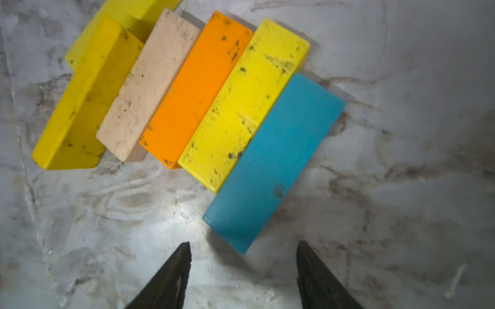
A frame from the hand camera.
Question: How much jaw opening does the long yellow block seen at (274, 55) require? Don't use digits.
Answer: Three centimetres.

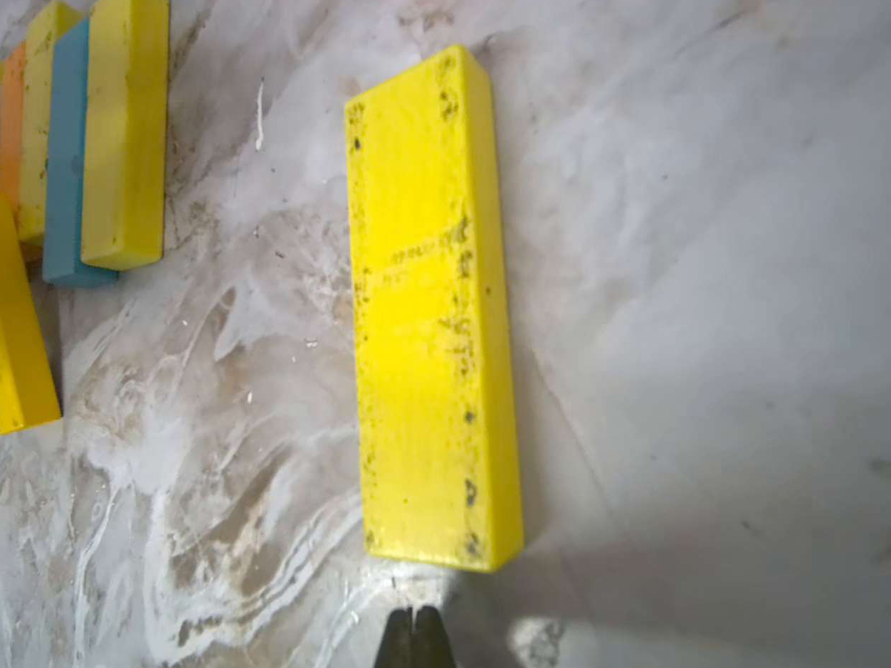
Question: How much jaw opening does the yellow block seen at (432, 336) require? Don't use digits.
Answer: Three centimetres.

